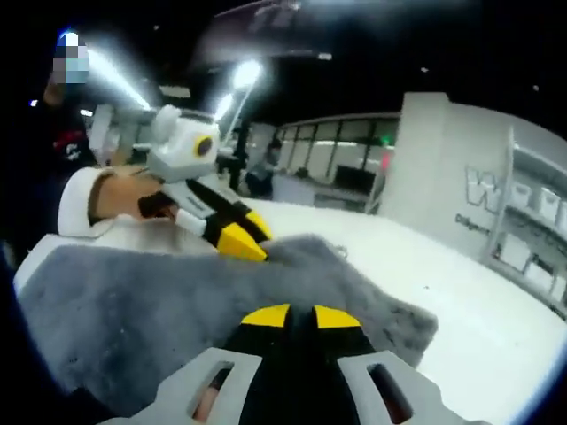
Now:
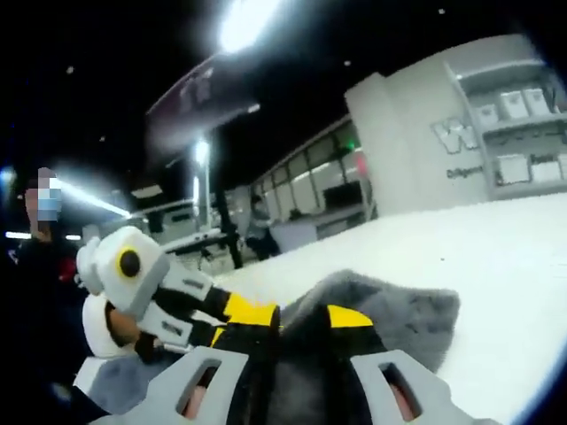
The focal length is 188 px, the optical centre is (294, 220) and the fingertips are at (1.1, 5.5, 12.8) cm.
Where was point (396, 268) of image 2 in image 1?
[382, 269]
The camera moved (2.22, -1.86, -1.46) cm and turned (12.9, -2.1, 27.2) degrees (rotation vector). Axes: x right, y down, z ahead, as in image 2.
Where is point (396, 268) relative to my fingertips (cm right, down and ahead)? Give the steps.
Same point in image 1: (382, 269)
Lens distortion: too large to triangulate
Estimated depth: about 29.2 cm
Right of the camera: about 18.1 cm
Down from the camera: about 8.7 cm
From the fingertips = (right, down, depth) - fingertips = (18.1, 8.7, 29.2) - (1.1, 5.5, 12.8) = (17.0, 3.2, 16.4) cm
Would closing now pinch that exact spot? no
